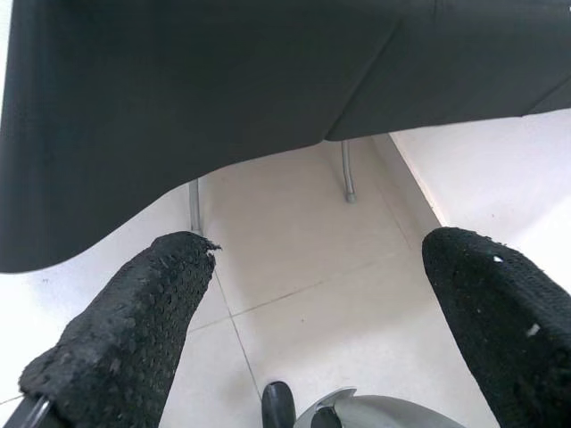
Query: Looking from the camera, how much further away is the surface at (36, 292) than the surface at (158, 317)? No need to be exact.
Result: Roughly 0.63 m.
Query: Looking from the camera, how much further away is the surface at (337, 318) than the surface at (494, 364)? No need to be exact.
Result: Roughly 0.84 m.
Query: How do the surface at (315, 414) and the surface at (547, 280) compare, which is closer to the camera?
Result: The nearer one is the surface at (547, 280).
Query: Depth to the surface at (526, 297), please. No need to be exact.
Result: 0.06 m, roughly.
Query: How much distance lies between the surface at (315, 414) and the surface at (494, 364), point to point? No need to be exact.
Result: 0.48 m
